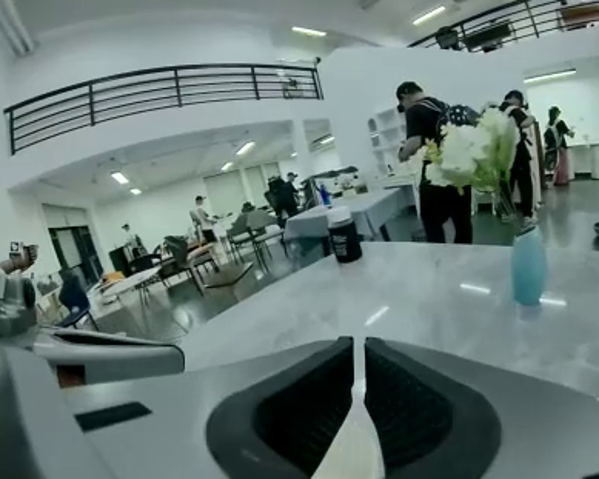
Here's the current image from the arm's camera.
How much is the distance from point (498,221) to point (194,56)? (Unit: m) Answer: Roughly 5.591 m.
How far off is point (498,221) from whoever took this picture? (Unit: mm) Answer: I'd estimate 2180 mm.
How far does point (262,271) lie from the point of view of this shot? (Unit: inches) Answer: Around 127.8 in.
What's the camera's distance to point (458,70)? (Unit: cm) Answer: Estimated at 233.3 cm.
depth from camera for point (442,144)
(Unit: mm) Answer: 276 mm from the camera.
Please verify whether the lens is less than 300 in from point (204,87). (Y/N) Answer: Y.
